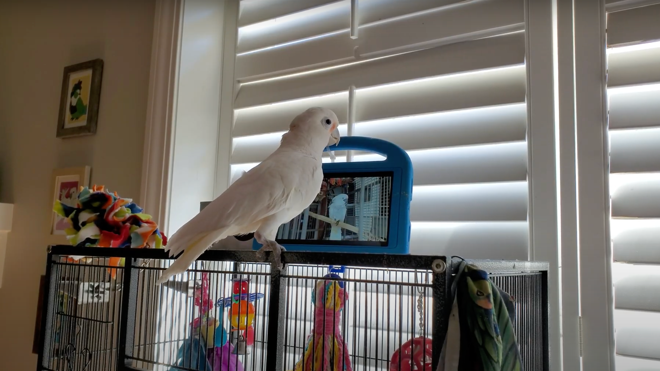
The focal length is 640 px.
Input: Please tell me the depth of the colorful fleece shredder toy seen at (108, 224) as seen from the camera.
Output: 105.9 cm.
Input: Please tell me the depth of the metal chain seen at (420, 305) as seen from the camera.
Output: 77.8 cm.
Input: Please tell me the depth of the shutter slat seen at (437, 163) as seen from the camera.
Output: 114.6 cm.
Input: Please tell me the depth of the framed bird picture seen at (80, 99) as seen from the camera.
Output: 160.7 cm.
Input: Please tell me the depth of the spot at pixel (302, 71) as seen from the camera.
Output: 134.8 cm.
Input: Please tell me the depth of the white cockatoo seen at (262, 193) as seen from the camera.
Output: 83.6 cm.
